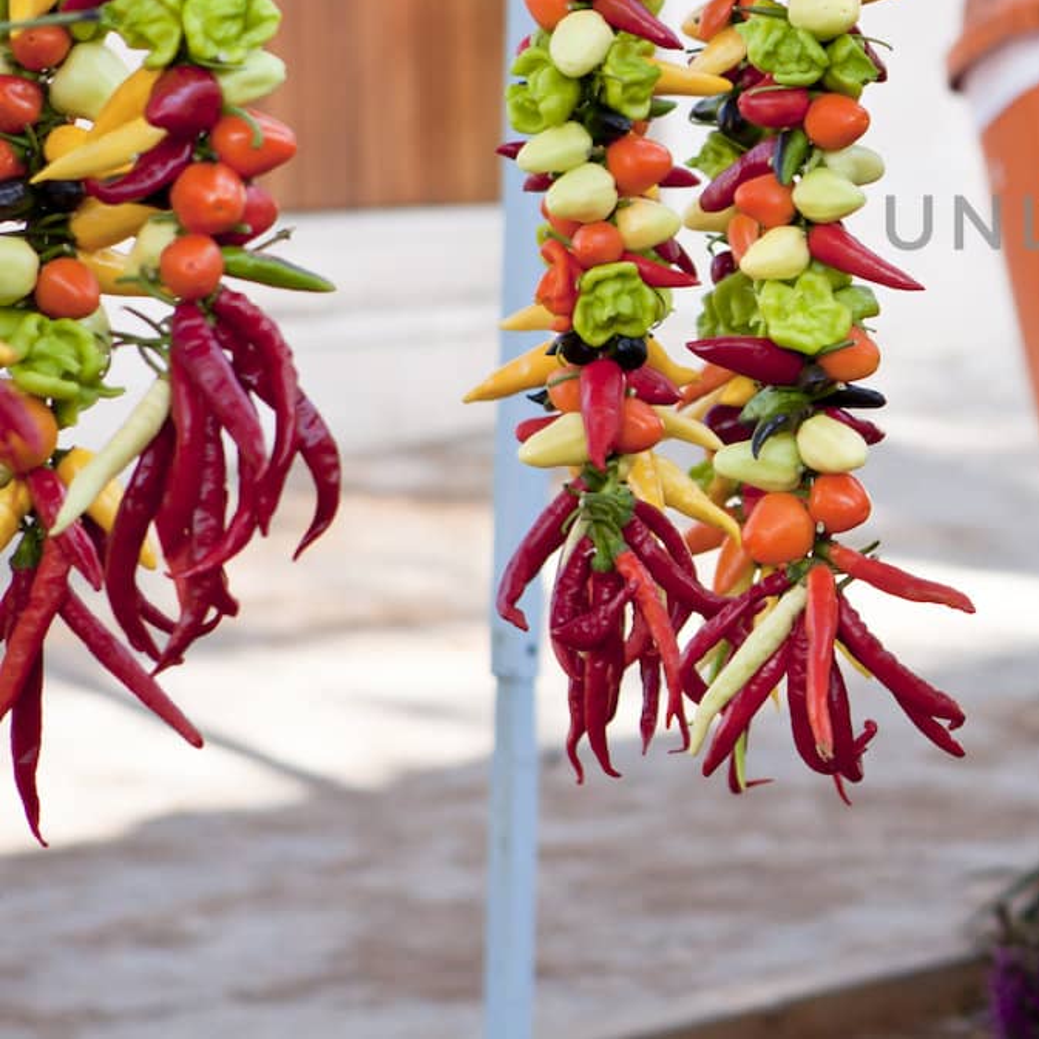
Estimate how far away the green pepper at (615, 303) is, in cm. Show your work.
Opposite edges: (572, 308), (670, 308)
Real span ≈ 5.1 cm
Span in pixels = 670 - 572 = 98 px
Focal length ≈ 7430 px
Distance from the camera = focal length · real span / span in pixels = 7430 · 5.1 / 98 = 386.7 cm
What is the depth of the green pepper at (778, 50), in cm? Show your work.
Opposite edges: (742, 24), (820, 80)
Real span ≈ 5.1 cm
Span in pixels = √((820 - 742)² + (80 - 24)²) = 96 px
Distance from the camera = focal length · real span / span in pixels = 7430 · 5.1 / 96 = 394.7 cm
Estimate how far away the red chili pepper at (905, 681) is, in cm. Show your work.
Opposite edges: (837, 633), (964, 752)
Real span ≈ 9.3 cm
Span in pixels = √((964 - 837)² + (752 - 633)²) = 174 px
Distance from the camera = focal length · real span / span in pixels = 7430 · 9.3 / 174 = 397.1 cm
